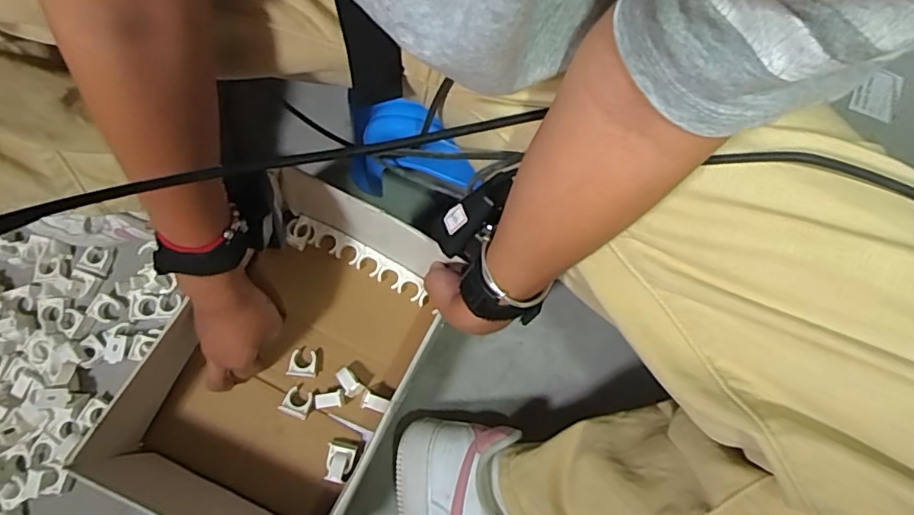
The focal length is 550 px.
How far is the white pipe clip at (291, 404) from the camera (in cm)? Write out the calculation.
Opposite edges: (284, 396), (311, 408)
True size ≈ 3.0 cm
Size in pixels = sqrt((311 - 284)^2 + (408 - 396)^2) = 30 px
Depth = focal length * true size / size in pixels = 550 * 3.0 / 30 = 55.0 cm
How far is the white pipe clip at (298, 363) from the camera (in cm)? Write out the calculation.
Opposite edges: (288, 362), (317, 362)
True size ≈ 3.0 cm
Size in pixels = 317 - 288 = 29 px
Depth = focal length * true size / size in pixels = 550 * 3.0 / 29 = 56.9 cm
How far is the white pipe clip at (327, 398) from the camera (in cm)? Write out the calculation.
Opposite edges: (313, 401), (344, 397)
True size ≈ 3.2 cm
Size in pixels = sqrt((344 - 313)^2 + (401 - 397)^2) = 31 px
Depth = focal length * true size / size in pixels = 550 * 3.2 / 31 = 56.8 cm
